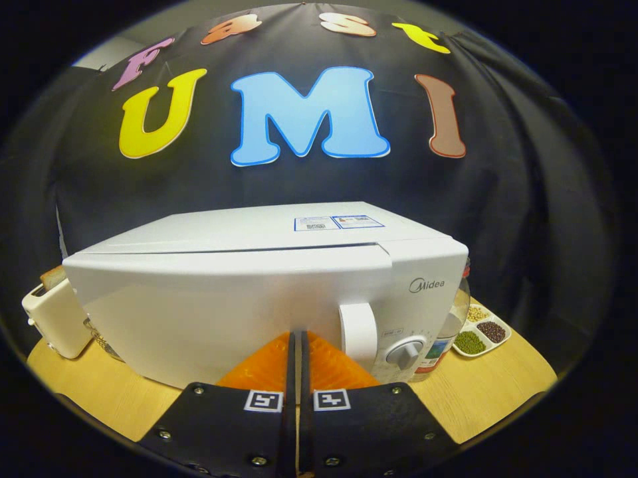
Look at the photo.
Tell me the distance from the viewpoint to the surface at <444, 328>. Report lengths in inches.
I'd estimate 7.2 inches.
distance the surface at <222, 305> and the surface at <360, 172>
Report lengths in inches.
I get 16.1 inches.
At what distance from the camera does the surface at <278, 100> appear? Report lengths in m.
Maybe 0.384 metres.
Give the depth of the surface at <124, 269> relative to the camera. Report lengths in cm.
Its depth is about 10.8 centimetres.
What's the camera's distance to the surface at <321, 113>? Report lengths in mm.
Approximately 397 millimetres.
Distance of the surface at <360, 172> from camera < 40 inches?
Yes.
